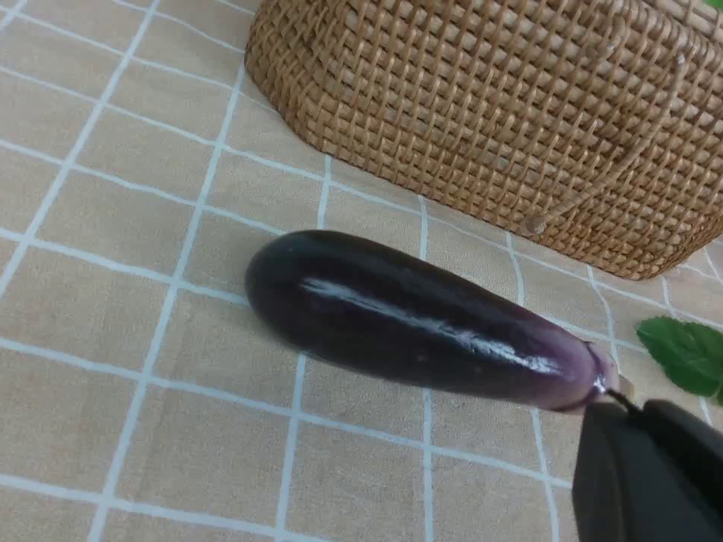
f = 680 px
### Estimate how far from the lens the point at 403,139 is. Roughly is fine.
approx. 0.30 m

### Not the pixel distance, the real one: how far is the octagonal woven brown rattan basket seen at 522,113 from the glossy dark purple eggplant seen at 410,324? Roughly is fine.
approx. 0.12 m

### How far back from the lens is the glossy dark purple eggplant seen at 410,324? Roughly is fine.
approx. 0.22 m

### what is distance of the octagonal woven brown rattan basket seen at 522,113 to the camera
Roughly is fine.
approx. 0.28 m

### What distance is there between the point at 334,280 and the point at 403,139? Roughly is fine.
approx. 0.10 m

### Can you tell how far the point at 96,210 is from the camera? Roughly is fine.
approx. 0.25 m

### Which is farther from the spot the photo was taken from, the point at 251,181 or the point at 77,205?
the point at 251,181

